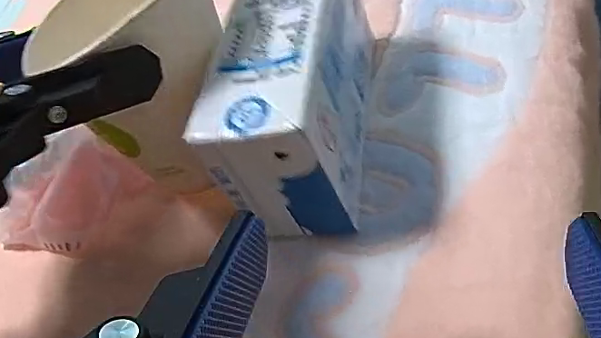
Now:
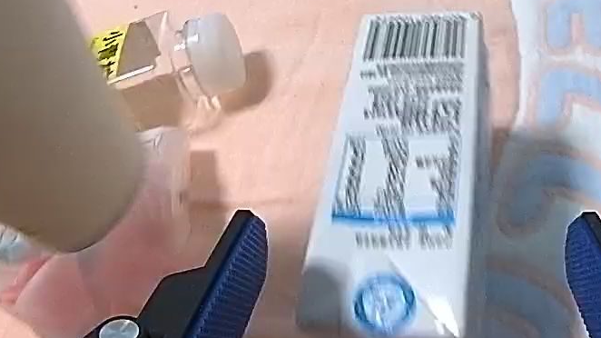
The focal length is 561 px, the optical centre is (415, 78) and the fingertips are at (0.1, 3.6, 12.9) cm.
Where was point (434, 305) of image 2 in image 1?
[283, 111]
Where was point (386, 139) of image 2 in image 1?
[260, 18]
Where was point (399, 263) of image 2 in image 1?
[259, 90]
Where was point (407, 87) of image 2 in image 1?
out of view
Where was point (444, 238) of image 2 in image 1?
[294, 69]
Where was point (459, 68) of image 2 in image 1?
out of view
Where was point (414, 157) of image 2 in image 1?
[278, 25]
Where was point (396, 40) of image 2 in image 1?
out of view
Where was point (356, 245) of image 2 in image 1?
[232, 85]
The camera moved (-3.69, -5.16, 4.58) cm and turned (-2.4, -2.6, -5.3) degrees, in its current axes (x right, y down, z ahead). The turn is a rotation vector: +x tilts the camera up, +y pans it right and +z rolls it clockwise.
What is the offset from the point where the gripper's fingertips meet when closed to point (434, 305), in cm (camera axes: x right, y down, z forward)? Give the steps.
In image 1: (283, 111)
Lens distortion: large, but it has little effect on this depth
Corrected for the turn = (283, 111) rotated by (2.4, 2.6, 5.3) degrees = (308, 76)
Shift in y = 76 − 305 = -229 px
Pixels from centre = 76 − 78 = -2 px
Depth = (focal length × move down − pixels from centre × move ahead) ÷ shift = (561 × (-5.16) − (-2) × 4.58) ÷ (-229) = (-2894.76 − (-9.16)) ÷ (-229) = -2885.6 ÷ (-229) = 12.6 cm
Right of the camera ≈ 0.4 cm
Down from the camera ≈ 5.4 cm
From the fingertips = (right, down, depth) − fingertips = (0.4, 5.4, 12.6) − (0.1, 3.6, 12.9) = (0.3, 1.8, -0.3) cm
Between the fingers? maybe
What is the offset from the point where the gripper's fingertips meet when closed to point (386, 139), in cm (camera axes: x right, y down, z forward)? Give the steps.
In image 1: (260, 18)
Lens distortion: small
Corrected for the turn = (260, 18) rotated by (2.4, 2.6, 5.3) degrees = (293, -18)
Shift in y = -18 − 139 = -157 px
Pixels from centre = -18 − 78 = -96 px
Depth = (focal length × move down − pixels from centre × move ahead) ÷ shift = (561 × (-5.16) − (-96) × 4.58) ÷ (-157) = (-2894.76 − (-439.68)) ÷ (-157) = -2455.08 ÷ (-157) = 15.6 cm
Right of the camera = (x − centre x) × depth ÷ focal length = (386 − 415) × 15.6 ÷ 561 = -0.8 cm
Down from the camera = (y − centre y) × depth ÷ focal length = (139 − 78) × 15.6 ÷ 561 = 1.7 cm
From the fingertips = (right, down, depth) − fingertips = (-0.8, 1.7, 15.6) − (0.1, 3.6, 12.9) = (-0.9, -1.9, 2.7) cm
Between the fingers? no
